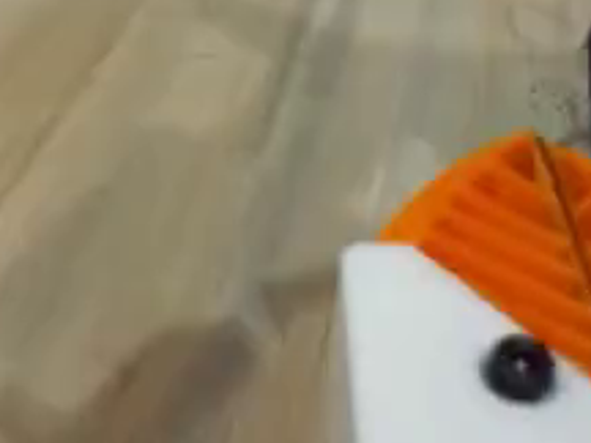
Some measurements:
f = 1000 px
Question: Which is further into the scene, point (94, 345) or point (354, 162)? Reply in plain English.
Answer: The farther one is point (354, 162).

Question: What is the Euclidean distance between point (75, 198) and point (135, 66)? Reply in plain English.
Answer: About 0.099 m apart.

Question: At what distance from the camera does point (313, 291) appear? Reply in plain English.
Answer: Roughly 0.391 m from the viewpoint.

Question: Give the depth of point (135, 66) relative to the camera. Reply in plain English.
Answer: 0.483 m, roughly.

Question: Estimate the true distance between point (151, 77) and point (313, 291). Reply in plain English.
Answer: Roughly 0.152 m in a straight line.

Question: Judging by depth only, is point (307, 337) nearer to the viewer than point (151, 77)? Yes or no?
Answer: yes

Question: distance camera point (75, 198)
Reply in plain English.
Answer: About 0.410 m from the camera.

